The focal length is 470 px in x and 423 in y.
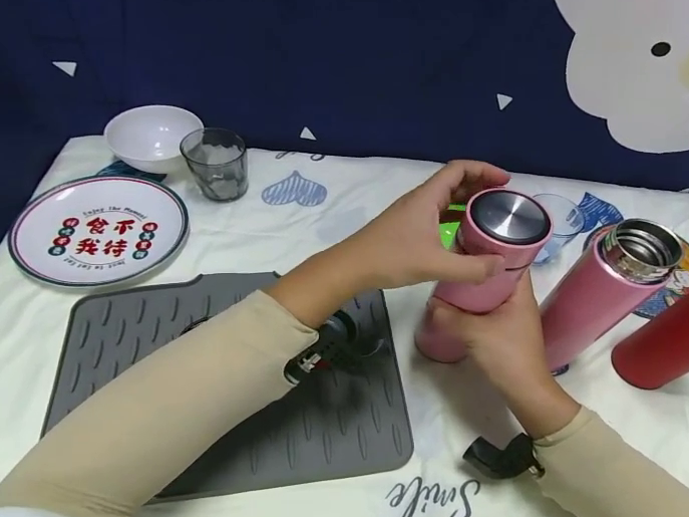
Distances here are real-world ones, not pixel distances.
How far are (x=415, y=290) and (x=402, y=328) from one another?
0.06 m

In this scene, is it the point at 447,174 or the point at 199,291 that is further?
the point at 199,291

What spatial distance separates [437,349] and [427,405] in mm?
62

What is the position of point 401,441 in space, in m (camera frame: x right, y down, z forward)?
(0.053, 0.188, 0.423)

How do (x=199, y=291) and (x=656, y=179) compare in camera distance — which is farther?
(x=656, y=179)

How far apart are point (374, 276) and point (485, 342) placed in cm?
12.0

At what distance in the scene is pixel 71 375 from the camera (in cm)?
45.1

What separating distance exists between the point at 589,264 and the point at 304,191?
0.38 metres

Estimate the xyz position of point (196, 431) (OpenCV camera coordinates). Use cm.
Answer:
(-9.4, 12.2, 30.4)

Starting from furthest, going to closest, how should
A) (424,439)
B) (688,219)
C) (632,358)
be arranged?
(688,219) → (632,358) → (424,439)

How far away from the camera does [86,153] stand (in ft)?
2.11

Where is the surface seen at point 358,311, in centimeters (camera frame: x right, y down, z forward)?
(1.6, 6.4, 51.1)

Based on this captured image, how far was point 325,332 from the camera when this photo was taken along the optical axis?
0.34 metres

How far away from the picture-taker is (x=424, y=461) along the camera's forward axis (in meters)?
0.41

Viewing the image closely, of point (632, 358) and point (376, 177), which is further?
point (376, 177)

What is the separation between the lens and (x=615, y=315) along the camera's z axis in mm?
374

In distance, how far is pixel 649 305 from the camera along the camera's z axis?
1.753ft

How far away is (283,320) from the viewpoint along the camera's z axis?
309 millimetres

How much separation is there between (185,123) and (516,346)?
1.669 feet

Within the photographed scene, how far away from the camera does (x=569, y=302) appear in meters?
0.40

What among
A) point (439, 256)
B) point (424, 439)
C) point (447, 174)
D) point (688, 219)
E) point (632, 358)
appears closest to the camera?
point (439, 256)

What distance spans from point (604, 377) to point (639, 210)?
12.50 inches

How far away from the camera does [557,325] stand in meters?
0.42
